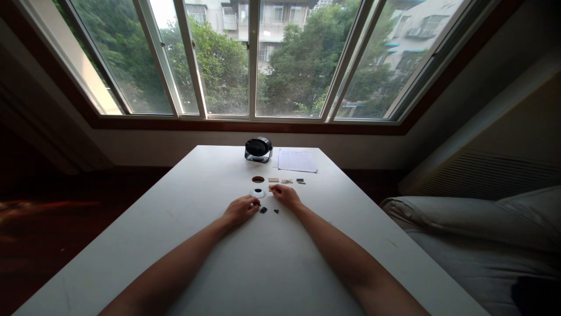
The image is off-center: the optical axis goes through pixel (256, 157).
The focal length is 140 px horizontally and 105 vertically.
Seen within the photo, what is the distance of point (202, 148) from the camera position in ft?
3.31

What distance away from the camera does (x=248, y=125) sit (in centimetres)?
149.0

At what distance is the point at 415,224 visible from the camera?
33.02 inches

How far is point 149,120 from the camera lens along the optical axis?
4.628ft

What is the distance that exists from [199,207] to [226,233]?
0.576 ft

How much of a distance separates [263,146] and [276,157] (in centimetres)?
16.7

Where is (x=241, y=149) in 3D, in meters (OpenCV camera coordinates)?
(-0.108, -0.073, 0.980)

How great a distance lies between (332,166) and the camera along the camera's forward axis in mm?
773

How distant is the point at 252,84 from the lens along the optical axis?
3.672ft

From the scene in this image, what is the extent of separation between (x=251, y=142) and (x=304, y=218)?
0.52 m

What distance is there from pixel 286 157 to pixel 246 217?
549mm

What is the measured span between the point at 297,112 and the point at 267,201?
7.80 metres

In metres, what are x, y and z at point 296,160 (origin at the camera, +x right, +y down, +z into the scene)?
(0.246, 0.029, 0.831)

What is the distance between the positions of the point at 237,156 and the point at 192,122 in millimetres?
872

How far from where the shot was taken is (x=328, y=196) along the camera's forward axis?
1.849ft

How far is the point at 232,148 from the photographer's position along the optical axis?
99.9cm

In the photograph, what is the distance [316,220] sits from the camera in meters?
0.39

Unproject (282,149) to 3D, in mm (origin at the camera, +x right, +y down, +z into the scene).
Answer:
(191, -73, 976)

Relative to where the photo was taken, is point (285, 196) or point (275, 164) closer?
point (285, 196)
